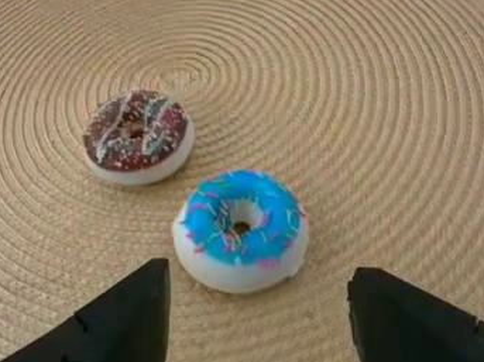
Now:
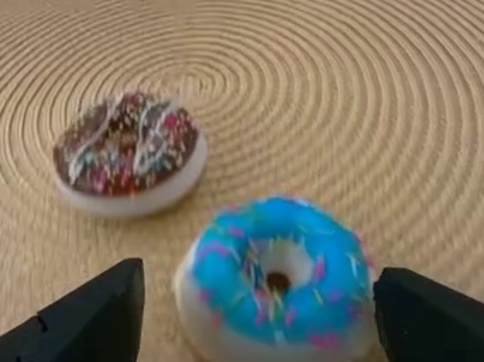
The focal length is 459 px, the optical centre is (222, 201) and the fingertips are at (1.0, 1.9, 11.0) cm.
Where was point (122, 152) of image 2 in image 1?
[133, 138]
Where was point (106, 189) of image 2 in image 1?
[123, 166]
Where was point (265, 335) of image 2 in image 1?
[229, 260]
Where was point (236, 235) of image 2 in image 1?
[212, 197]
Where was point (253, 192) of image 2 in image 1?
[228, 163]
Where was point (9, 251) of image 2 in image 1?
[56, 210]
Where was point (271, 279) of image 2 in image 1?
[237, 226]
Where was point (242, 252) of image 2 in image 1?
[216, 208]
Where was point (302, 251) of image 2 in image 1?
[257, 207]
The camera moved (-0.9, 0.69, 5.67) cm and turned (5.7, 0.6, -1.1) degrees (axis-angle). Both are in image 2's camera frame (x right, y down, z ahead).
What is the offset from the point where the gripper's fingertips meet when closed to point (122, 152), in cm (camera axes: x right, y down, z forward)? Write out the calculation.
In image 1: (133, 138)
Lens distortion: small
Corrected for the turn = (133, 138) rotated by (-5.7, -0.6, 1.1) degrees = (130, 182)
Shift in y = 182 - 152 = 30 px
Pixels from centre = 182 - 201 = -19 px
Depth = (focal length × move down - pixels from centre × move ahead) / shift = (459 × 0.69 - (-19) × 5.67) / 30 = (316.71 - (-107.73)) / 30 = 424.44 / 30 = 14.1 cm
Right of the camera = (x - centre x) × depth / focal length = (122 - 222) × 14.1 / 459 = -3.1 cm
Down from the camera = (y - centre y) × depth / focal length = (152 - 201) × 14.1 / 459 = -1.5 cm
From the fingertips = (right, down, depth) - fingertips = (-3.1, -1.5, 14.1) - (1.0, 1.9, 11.0) = (-4.1, -3.4, 3.1) cm
Would closing now pinch that exact spot? no
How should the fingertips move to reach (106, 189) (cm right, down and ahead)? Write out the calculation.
In image 1: (123, 166)
Lens distortion: small
Corrected for the turn = (123, 166) rotated by (-5.7, -0.6, 1.1) degrees = (118, 210)
Shift in y = 210 - 189 = 21 px
Pixels from centre = 210 - 201 = 9 px
Depth = (focal length × move down - pixels from centre × move ahead) / shift = (459 × 0.69 - 9 × 5.67) / 21 = (316.71 - 51.03) / 21 = 265.68 / 21 = 12.7 cm
Right of the camera = (x - centre x) × depth / focal length = (106 - 222) × 12.7 / 459 = -3.2 cm
Down from the camera = (y - centre y) × depth / focal length = (189 - 201) × 12.7 / 459 = -0.3 cm
From the fingertips = (right, down, depth) - fingertips = (-3.2, -0.3, 12.7) - (1.0, 1.9, 11.0) = (-4.2, -2.2, 1.7) cm
Would closing now pinch that exact spot? no
